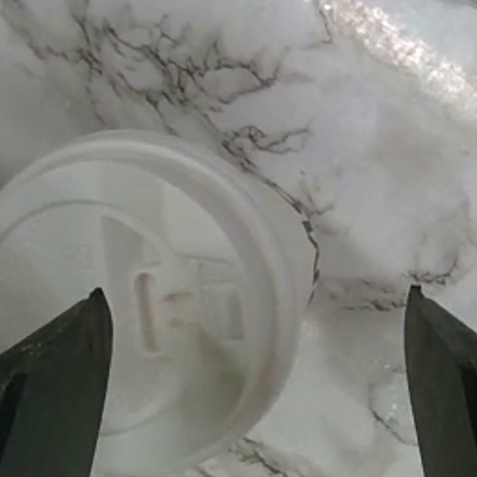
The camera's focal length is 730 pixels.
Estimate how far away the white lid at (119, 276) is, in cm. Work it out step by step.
Actual size ~ 8.6 cm
Edges: (11, 184), (269, 404)
Apparent size = sqrt((269 - 11)**2 + (404 - 184)**2) = 339 px
Depth = focal length * actual size / apparent size = 730 * 8.6 / 339 = 18.5 cm
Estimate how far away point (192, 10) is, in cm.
29.9
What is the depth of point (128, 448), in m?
0.183
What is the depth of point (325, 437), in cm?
29.5
